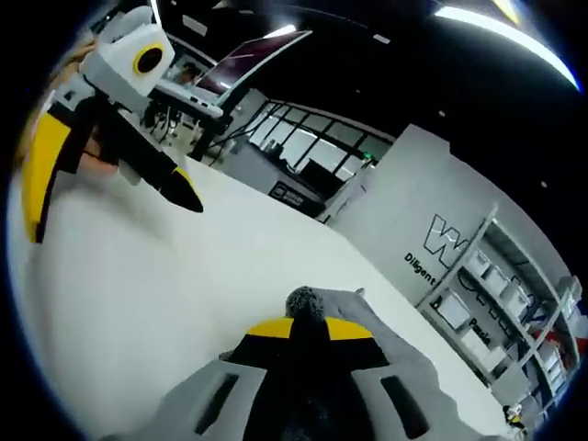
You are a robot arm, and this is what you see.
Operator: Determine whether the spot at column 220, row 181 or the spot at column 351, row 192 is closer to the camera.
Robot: the spot at column 220, row 181
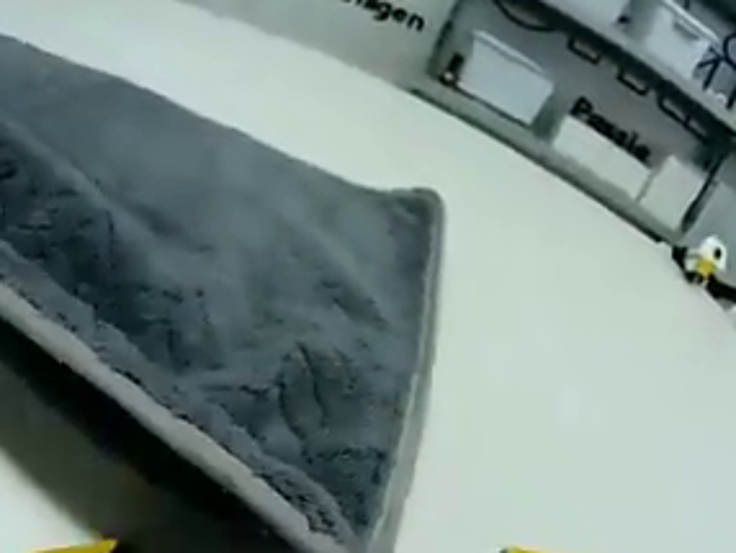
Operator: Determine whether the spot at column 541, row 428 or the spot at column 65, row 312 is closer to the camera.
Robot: the spot at column 65, row 312
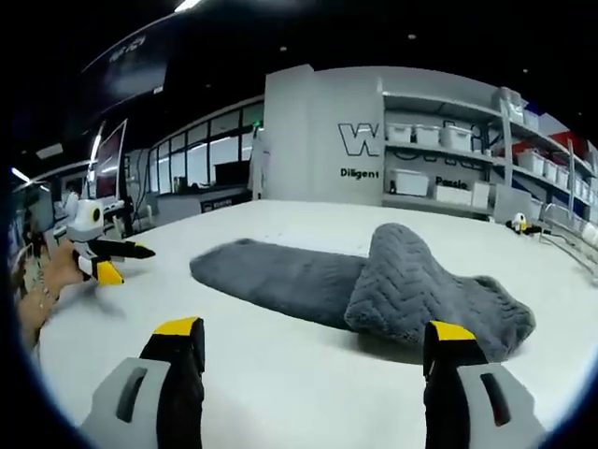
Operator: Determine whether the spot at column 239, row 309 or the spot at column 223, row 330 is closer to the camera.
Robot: the spot at column 223, row 330
